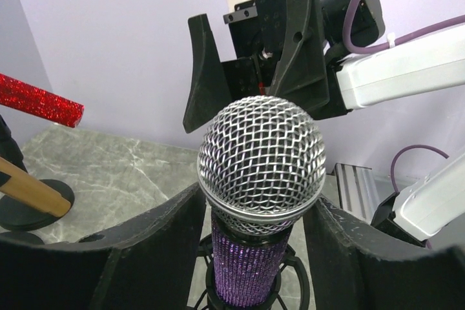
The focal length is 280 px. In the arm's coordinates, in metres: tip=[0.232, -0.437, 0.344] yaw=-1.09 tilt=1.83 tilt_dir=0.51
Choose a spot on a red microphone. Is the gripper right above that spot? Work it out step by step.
Red microphone: at (19, 96)
Where the gripper would land: below the picture
Error right in the picture ≈ -0.315 m
Error up in the picture ≈ 0.232 m
Picture right, in the arm's axes = (cos(yaw), sin(yaw)) = (cos(-1.09), sin(-1.09)) = (0.462, -0.887)
Picture up, in the arm's axes = (-sin(yaw), cos(yaw)) = (0.887, 0.462)
Move = error right × picture right + error up × picture up = -0.315 × (0.462, -0.887) + 0.232 × (0.887, 0.462) = (0.060, 0.387) m
Goal = tip + move = (0.232, -0.437) + (0.060, 0.387) = (0.292, -0.050) m
Length of the move = √(0.060² + 0.387²) = 0.392 m
Lined up (within 0.02 m)? 0.392 ≥ 0.02, so no
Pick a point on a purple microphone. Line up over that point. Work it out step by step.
Purple microphone: at (261, 157)
Where the gripper would land: below the picture
Error right in the picture ≈ -0.001 m
Error up in the picture ≈ -0.034 m (as if seen from straight overhead; perspective puts the point's pixel above the landing spot)
Picture right, in the arm's axes = (cos(yaw), sin(yaw)) = (cos(-1.09), sin(-1.09)) = (0.462, -0.887)
Picture up, in the arm's axes = (-sin(yaw), cos(yaw)) = (0.887, 0.462)
Move = error right × picture right + error up × picture up = -0.001 × (0.462, -0.887) + (-0.034) × (0.887, 0.462) = (-0.031, -0.015) m
Goal = tip + move = (0.232, -0.437) + (-0.031, -0.015) = (0.201, -0.452) m
Length of the move = √((-0.031)² + (-0.015)²) = 0.034 m
Lined up to begin with (within 0.02 m)? 0.034 ≥ 0.02, so no
